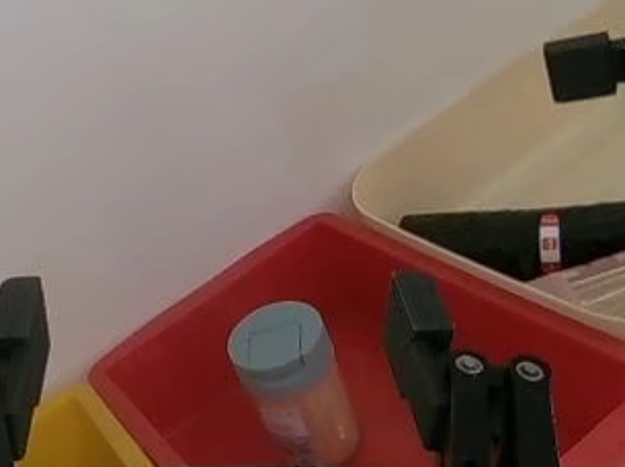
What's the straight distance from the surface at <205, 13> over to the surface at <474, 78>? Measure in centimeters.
22.8cm
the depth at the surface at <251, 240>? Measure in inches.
It's 20.0in away.
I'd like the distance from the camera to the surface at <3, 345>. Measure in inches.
Roughly 5.9in.
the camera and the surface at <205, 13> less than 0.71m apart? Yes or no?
Yes
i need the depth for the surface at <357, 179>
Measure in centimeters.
It's roughly 52.4cm from the lens.
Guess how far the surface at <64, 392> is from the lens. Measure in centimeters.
43.2cm from the camera.
